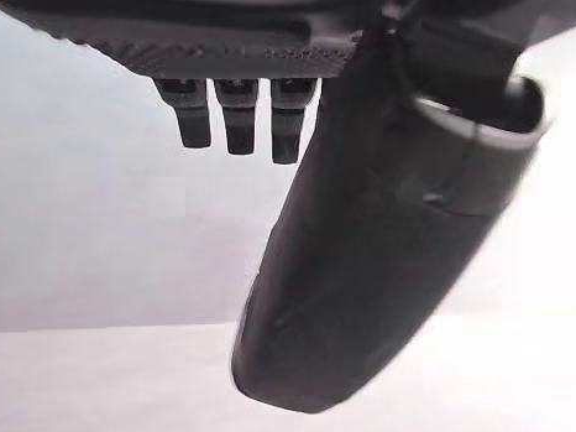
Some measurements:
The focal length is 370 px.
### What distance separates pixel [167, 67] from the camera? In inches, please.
3.0 in from the camera.

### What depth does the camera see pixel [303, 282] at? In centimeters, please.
The camera is 6.8 cm from pixel [303, 282].

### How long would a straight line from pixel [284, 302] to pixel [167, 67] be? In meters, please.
0.054 m

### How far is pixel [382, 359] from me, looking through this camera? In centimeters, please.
Depth: 7.5 cm.

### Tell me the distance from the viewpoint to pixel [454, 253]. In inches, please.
I'd estimate 2.3 in.

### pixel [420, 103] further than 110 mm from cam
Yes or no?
no

